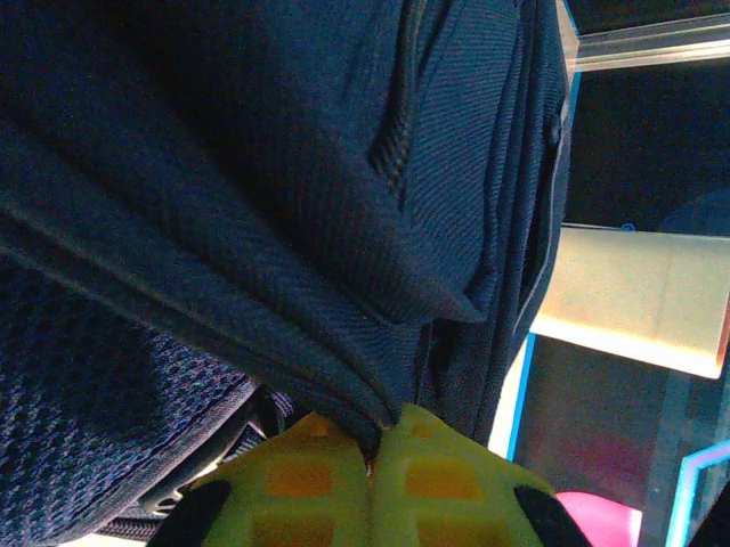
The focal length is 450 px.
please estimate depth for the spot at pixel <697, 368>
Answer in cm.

40.5 centimeters

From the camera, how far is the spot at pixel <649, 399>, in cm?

59.3 centimeters

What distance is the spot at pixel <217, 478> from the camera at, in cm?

6.4 centimeters

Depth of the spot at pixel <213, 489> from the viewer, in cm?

6.1 centimeters

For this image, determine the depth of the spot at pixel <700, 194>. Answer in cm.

57.8 centimeters

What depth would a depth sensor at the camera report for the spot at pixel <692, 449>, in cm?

56.4 centimeters

